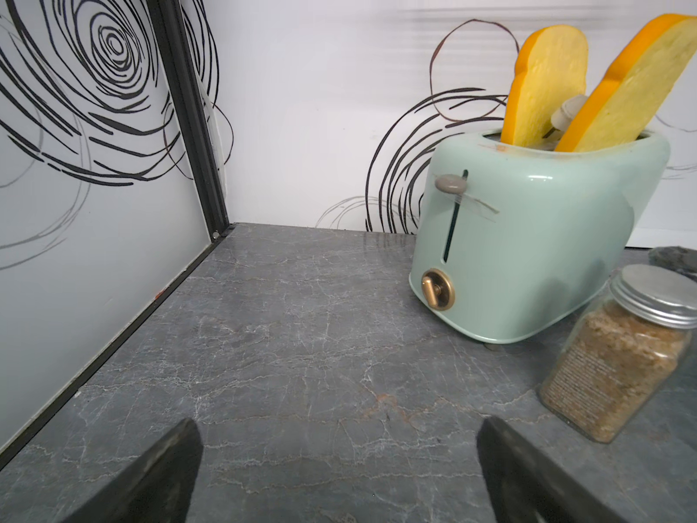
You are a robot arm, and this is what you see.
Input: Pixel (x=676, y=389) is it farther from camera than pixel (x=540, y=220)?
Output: yep
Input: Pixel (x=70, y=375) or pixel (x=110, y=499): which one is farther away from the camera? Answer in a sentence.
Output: Seen from the camera, of pixel (x=70, y=375) and pixel (x=110, y=499) the further one is pixel (x=70, y=375).
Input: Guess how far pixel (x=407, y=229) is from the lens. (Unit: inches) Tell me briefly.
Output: The photo places pixel (x=407, y=229) at a depth of 20.6 in.
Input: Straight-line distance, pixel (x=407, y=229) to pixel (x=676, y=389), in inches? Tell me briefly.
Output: Pixel (x=407, y=229) and pixel (x=676, y=389) sit about 14.0 in from each other.
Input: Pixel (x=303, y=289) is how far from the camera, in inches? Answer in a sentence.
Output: Seen from the camera, pixel (x=303, y=289) lies at a depth of 14.3 in.
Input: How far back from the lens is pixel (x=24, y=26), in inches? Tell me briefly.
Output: The photo places pixel (x=24, y=26) at a depth of 9.9 in.
